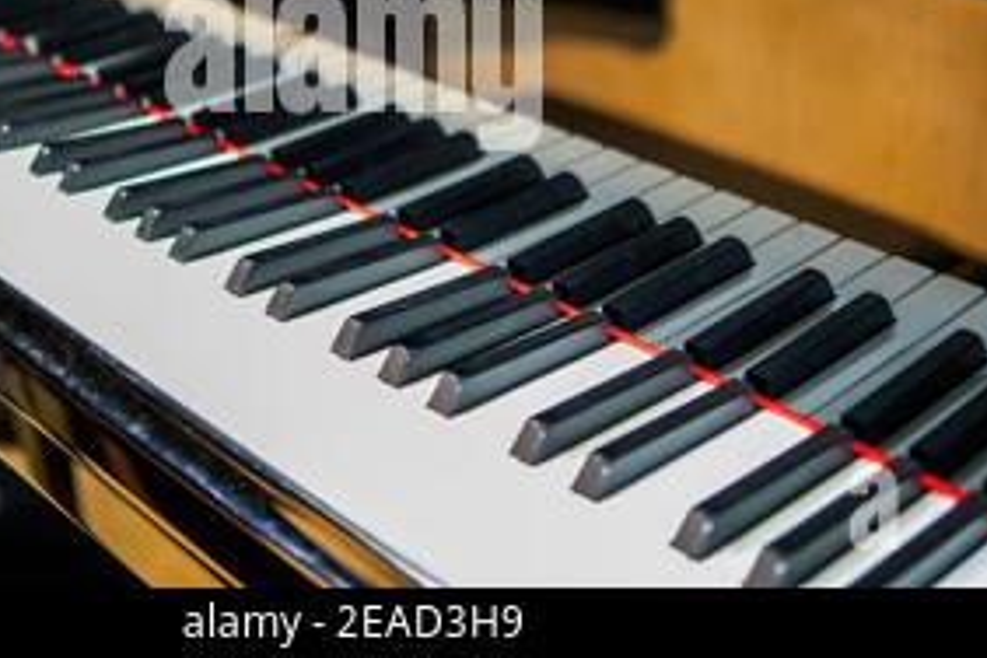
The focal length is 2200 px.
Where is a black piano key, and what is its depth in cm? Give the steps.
Pixel: (600, 407)
Edge pixels: (512, 453), (684, 365)
Span in pixels = √((684 − 512)² + (453 − 365)²) = 193 px
True span ≈ 6.5 cm
Depth = focal length × true span ÷ span in pixels = 2200 × 6.5 ÷ 193 = 74.1 cm
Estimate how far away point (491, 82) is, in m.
0.90
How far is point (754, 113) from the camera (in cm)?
79.8
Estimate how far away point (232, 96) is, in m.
0.99
